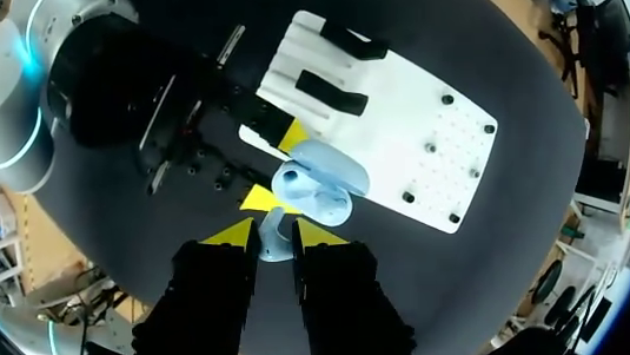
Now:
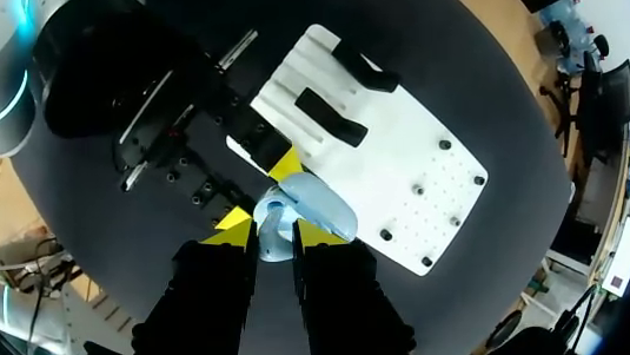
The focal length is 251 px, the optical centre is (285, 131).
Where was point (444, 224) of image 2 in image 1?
[464, 178]
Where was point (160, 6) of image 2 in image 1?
[153, 23]
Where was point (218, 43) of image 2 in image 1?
[213, 44]
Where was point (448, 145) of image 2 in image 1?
[450, 99]
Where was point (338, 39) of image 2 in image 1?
[323, 20]
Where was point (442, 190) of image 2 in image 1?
[455, 145]
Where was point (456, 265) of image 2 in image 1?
[484, 220]
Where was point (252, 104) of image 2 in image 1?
[258, 93]
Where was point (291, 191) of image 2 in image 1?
[302, 159]
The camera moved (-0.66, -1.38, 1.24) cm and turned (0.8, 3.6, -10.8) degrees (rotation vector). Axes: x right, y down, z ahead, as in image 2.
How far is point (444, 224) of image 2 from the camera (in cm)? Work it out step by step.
Match in image 1: (464, 178)
Lens distortion: too large to triangulate
Estimated depth ≈ 24.5 cm
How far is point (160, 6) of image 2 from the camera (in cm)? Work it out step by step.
Match in image 1: (153, 23)
Lens distortion: too large to triangulate
Estimated depth ≈ 25.3 cm
